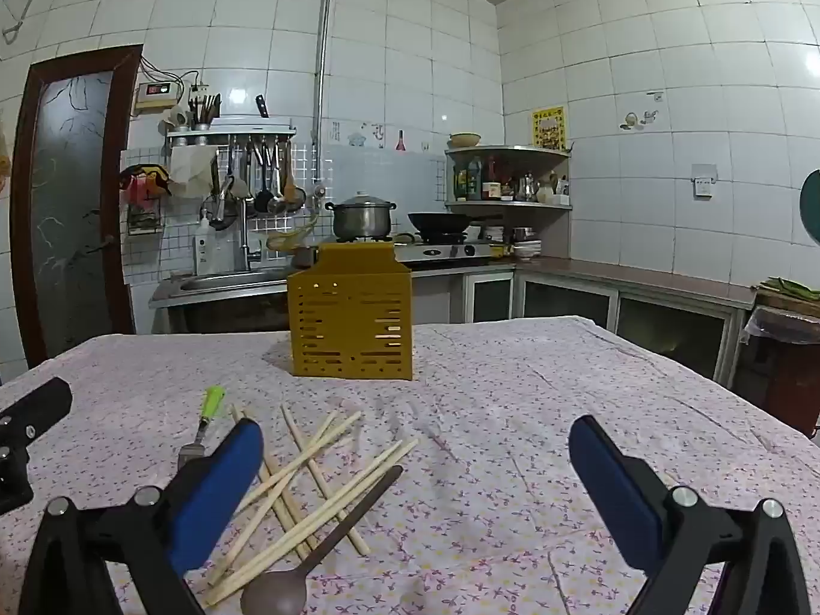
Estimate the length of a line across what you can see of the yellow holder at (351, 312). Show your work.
Real size ≈ 14.9 cm
Edges: (289, 311), (411, 310)
Apparent size = √((411 − 289)² + (311 − 310)²) = 122 px
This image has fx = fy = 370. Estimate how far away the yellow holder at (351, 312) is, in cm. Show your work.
Distance = focal length × real size ÷ apparent size = 370 × 14.9 ÷ 122 = 45.2 cm
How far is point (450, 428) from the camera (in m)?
0.33
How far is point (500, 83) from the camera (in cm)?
220.9
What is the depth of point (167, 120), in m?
1.15
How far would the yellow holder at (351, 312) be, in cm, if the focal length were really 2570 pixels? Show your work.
Distance = focal length × real size ÷ apparent size = 2570 × 14.9 ÷ 122 = 313.9 cm
